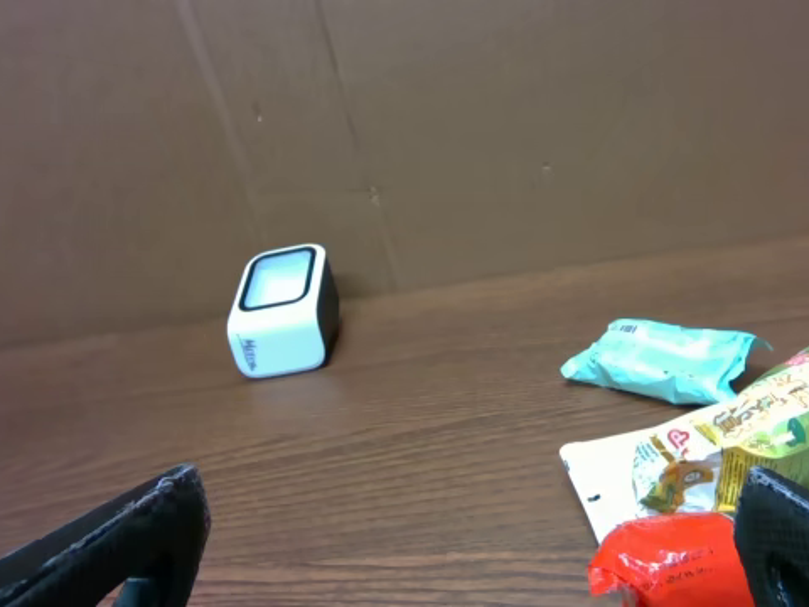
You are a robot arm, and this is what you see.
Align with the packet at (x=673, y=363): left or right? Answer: right
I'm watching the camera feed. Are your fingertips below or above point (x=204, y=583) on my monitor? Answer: above
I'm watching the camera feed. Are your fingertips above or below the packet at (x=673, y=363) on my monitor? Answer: below
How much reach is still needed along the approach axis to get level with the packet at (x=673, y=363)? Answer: approx. 26.4 cm
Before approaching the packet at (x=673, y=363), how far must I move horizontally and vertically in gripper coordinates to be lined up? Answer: right: 14.4 cm, then down: 13.0 cm
